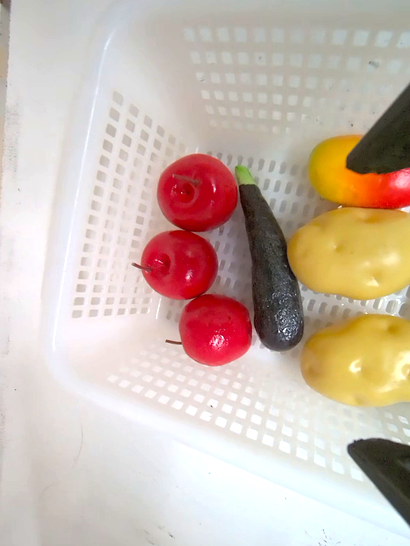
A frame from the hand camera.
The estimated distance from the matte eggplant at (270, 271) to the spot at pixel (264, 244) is 2.3 cm.
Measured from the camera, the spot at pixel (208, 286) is 23.0 cm away.
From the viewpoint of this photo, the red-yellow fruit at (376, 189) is 19.0 cm away.
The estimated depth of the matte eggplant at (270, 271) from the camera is 21.6 cm.
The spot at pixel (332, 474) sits 14.6 cm from the camera.
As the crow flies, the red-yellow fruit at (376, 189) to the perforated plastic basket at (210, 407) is 18.8 cm.
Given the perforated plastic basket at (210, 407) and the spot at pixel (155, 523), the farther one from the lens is the spot at pixel (155, 523).
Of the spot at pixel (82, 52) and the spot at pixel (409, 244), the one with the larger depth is the spot at pixel (82, 52).
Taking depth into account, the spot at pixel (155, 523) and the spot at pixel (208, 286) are 29.7 cm apart.
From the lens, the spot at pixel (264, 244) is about 22.2 cm away.
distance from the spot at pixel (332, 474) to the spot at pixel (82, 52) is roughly 43.6 cm
